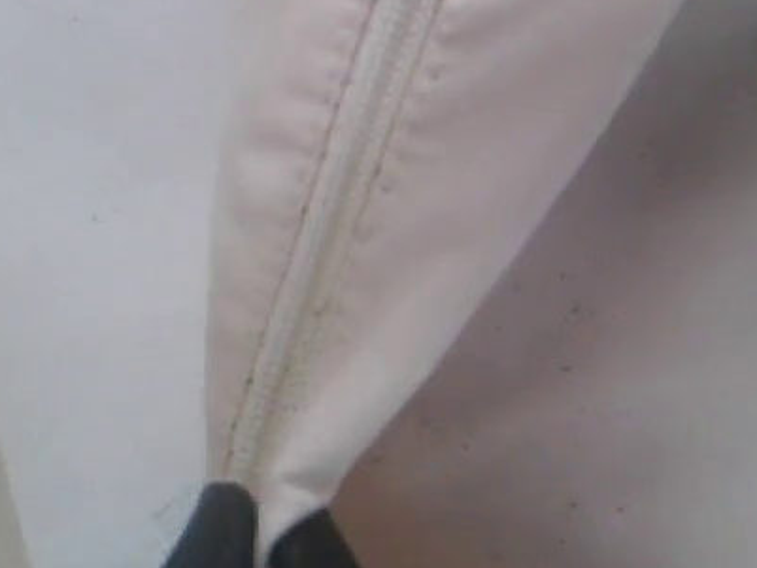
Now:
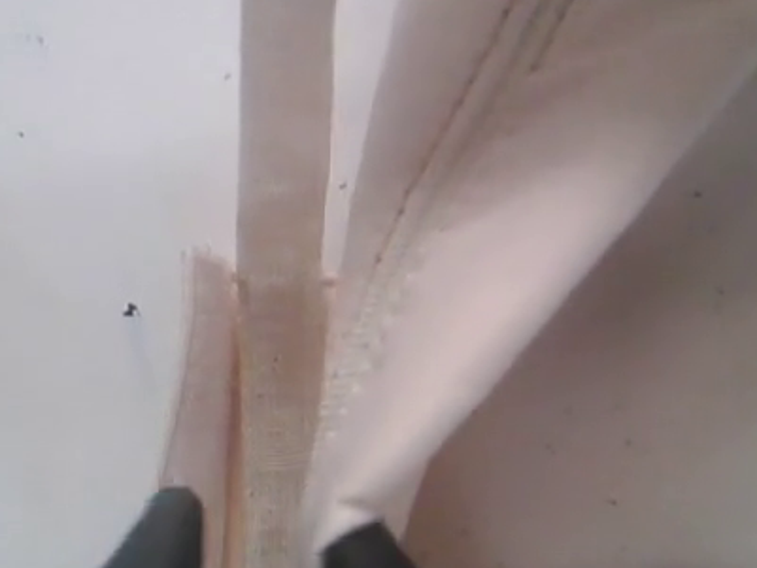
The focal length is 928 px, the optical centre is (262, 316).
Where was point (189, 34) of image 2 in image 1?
out of view
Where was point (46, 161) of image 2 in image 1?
out of view
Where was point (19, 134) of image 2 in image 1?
out of view
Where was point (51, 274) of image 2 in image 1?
out of view
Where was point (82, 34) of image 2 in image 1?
out of view
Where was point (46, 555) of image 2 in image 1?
out of view
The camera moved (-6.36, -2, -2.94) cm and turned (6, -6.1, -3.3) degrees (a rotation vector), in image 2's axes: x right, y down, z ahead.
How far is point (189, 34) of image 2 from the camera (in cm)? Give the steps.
Match in image 1: out of view, so can't triangulate
Depth ≈ 21.4 cm
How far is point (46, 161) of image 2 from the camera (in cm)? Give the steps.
Match in image 1: out of view, so can't triangulate
Depth ≈ 21.5 cm
